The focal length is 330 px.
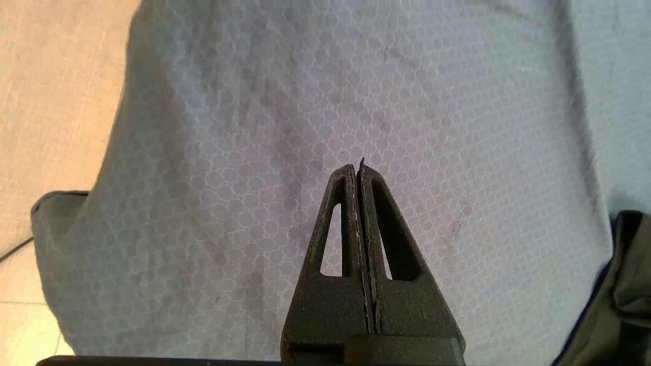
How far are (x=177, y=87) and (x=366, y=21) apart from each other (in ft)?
0.34

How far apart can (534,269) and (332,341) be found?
0.26m

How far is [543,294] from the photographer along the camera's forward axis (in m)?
0.27

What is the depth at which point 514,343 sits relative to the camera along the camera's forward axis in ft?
0.89

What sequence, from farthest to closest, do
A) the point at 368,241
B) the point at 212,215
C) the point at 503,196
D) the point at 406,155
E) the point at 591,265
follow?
1. the point at 591,265
2. the point at 503,196
3. the point at 406,155
4. the point at 212,215
5. the point at 368,241

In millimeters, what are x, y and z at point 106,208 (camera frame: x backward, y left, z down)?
(-171, 114, 11)

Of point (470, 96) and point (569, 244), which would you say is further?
point (569, 244)

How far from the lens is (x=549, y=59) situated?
9.61 inches

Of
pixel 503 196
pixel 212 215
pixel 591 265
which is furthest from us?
pixel 591 265

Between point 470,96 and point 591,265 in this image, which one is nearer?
point 470,96

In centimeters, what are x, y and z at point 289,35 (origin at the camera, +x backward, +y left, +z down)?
(-16.2, 1.8, -7.5)

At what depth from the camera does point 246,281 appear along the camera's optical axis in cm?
16.7

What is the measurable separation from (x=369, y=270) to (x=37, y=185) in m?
0.74

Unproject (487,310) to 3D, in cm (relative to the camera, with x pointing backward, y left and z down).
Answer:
(-24.7, -12.1, 9.2)

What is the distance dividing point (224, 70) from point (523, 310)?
28.0 cm

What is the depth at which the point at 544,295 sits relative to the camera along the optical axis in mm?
273

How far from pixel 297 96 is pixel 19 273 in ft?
2.36

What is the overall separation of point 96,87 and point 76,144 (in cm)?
11.6

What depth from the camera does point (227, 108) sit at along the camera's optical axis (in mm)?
162

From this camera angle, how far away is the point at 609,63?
29.2 centimetres

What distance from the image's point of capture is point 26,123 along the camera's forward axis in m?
0.58

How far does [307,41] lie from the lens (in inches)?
6.51

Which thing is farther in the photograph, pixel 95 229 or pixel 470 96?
pixel 470 96
